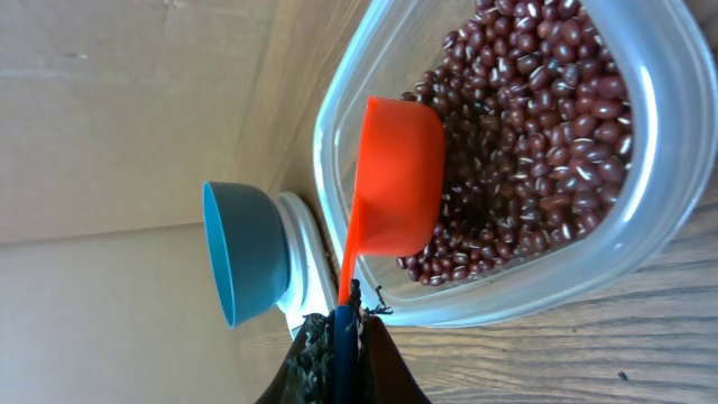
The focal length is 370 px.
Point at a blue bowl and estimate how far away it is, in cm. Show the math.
Location: (242, 220)
Edges: (236, 184), (259, 313)
Apparent size = √((259 − 236)² + (313 − 184)²) = 131 px
Physical size ≈ 13.6 cm
Distance = focal length × physical size / apparent size = 370 × 13.6 / 131 = 38.4 cm
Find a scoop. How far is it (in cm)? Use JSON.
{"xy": [399, 158], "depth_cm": 11.9}
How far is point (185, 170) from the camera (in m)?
0.801
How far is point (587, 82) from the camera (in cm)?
10.7
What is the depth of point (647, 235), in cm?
7.2
